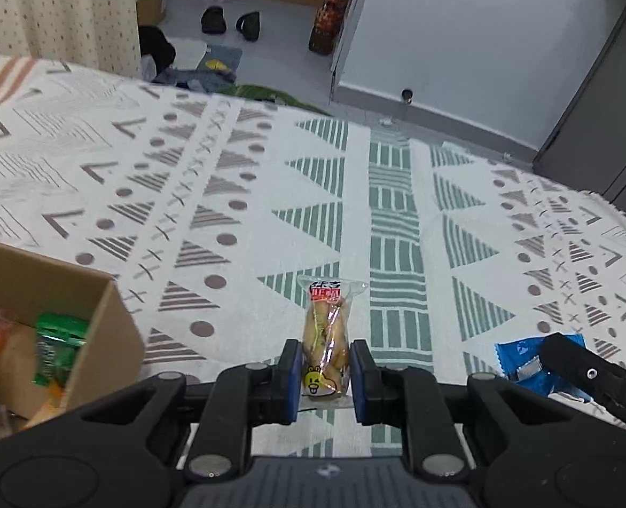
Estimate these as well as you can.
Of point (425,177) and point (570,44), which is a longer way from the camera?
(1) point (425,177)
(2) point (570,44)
2
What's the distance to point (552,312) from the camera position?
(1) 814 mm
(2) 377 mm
2
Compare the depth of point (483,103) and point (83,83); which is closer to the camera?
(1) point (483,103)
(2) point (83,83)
2
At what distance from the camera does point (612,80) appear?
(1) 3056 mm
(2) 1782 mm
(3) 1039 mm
3
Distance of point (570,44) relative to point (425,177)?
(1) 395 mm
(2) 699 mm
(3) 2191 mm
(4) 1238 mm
4
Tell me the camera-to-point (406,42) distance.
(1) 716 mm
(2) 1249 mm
2
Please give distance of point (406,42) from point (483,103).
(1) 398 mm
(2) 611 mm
1
